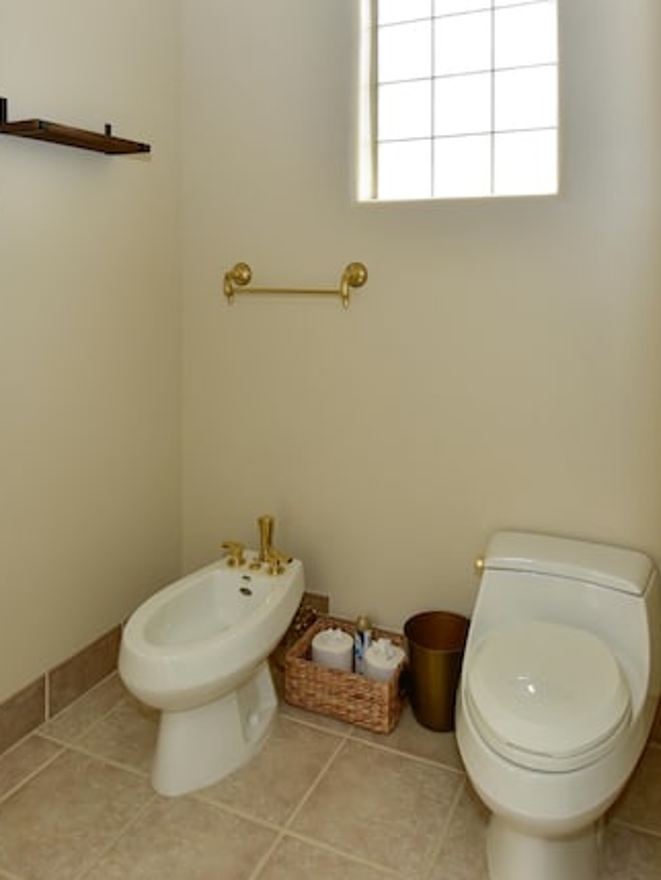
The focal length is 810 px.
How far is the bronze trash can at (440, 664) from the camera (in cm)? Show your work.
Edge pixels: (444, 610), (425, 728)
Actual size: about 35.6 cm
Size in pixels = sqrt((444 - 425)^2 + (728 - 610)^2) = 120 px
Depth = focal length * actual size / size in pixels = 810 * 35.6 / 120 = 240.3 cm
